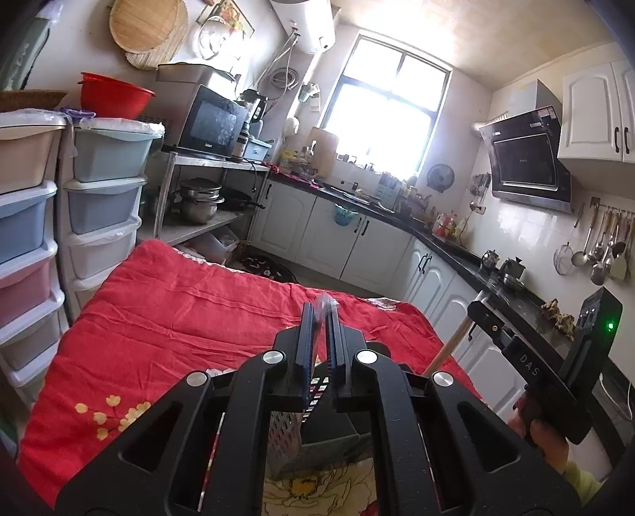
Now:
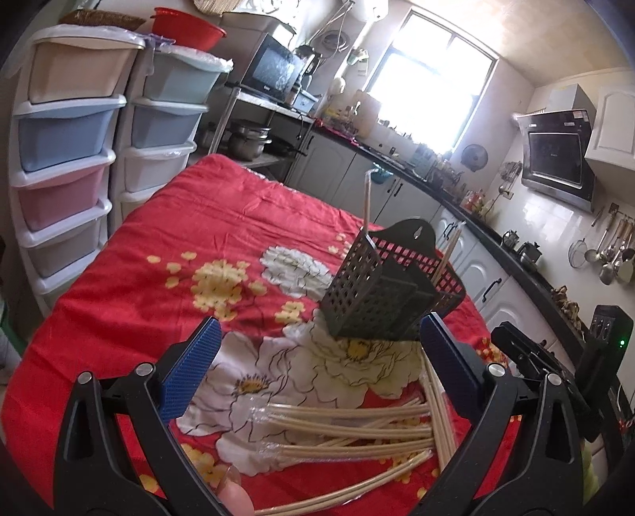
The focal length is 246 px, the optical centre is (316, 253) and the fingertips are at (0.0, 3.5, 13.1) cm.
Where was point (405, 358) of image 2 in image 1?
[364, 480]
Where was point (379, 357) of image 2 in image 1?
[330, 489]
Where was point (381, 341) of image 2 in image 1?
[332, 471]
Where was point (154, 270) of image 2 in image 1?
[84, 422]
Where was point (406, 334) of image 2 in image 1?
[364, 453]
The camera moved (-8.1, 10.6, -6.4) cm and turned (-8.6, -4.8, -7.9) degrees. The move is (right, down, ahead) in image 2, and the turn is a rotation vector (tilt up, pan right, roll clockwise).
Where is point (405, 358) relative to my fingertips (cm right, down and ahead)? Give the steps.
Same point in image 1: (364, 480)
Lens distortion: too large to triangulate
Depth by eye ~ 29.5 cm
Right of the camera ~ 12.0 cm
Down from the camera ~ 14.3 cm
Offset = (right, down, depth) - fingertips = (12.0, 14.3, 29.5) - (0.0, 3.5, 13.1) = (12.0, 10.8, 16.4) cm
If I closed now, would that point be between the fingertips? no
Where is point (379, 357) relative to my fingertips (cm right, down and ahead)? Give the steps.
Same point in image 1: (330, 489)
Lens distortion: too large to triangulate
Depth by eye ~ 27.9 cm
Right of the camera ~ 7.8 cm
Down from the camera ~ 13.0 cm
Offset = (right, down, depth) - fingertips = (7.8, 13.0, 27.9) - (0.0, 3.5, 13.1) = (7.8, 9.5, 14.8) cm
If I closed now, would that point be between the fingertips? no
